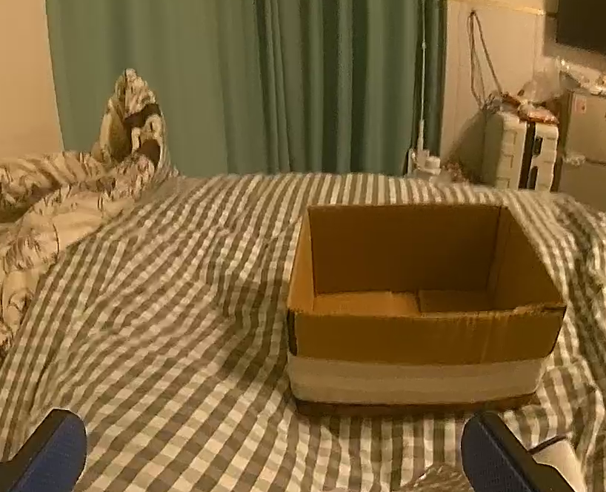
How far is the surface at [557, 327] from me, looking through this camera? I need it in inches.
12.0
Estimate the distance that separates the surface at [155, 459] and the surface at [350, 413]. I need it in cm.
18.5
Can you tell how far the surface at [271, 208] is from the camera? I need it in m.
0.670
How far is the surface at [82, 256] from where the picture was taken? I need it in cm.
47.9
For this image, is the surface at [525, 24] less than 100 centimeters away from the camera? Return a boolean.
false
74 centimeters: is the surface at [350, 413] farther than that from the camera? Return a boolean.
false
